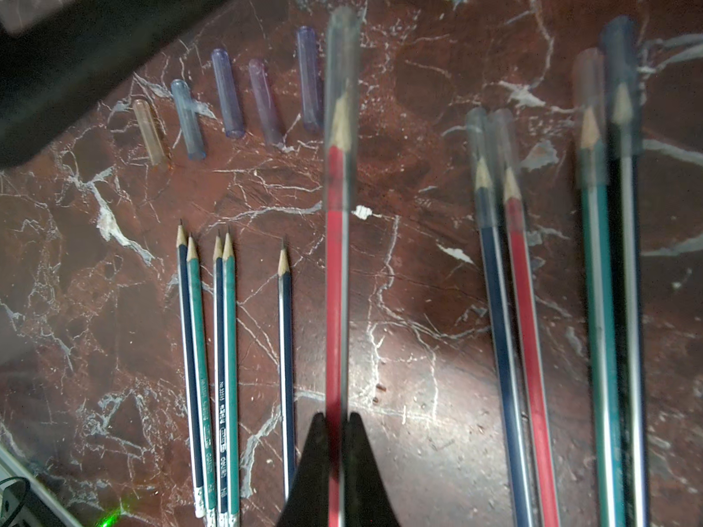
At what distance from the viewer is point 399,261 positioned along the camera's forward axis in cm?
14.9

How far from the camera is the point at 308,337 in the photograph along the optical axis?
0.545 feet

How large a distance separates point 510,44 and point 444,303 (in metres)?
0.11

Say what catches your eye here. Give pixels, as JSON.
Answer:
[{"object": "red pencil", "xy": [335, 282]}]

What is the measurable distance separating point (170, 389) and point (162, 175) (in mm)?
140

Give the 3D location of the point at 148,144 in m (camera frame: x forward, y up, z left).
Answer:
(0.188, 0.074, 0.135)

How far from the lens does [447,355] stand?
0.14 m

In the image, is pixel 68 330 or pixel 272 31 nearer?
pixel 272 31

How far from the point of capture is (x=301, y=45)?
15.7 cm

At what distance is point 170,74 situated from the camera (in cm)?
18.9

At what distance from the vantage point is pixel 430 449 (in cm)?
14.9

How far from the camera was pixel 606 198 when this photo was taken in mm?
119

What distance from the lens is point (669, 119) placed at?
115 mm

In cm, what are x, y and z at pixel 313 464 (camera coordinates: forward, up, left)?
(7.3, -4.6, 1.0)

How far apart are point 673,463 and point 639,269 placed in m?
0.07

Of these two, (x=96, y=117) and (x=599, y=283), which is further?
(x=96, y=117)

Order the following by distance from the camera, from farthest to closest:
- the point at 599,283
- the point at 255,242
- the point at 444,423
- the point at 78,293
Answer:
the point at 78,293
the point at 255,242
the point at 444,423
the point at 599,283

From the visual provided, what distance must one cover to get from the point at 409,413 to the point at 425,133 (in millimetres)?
128
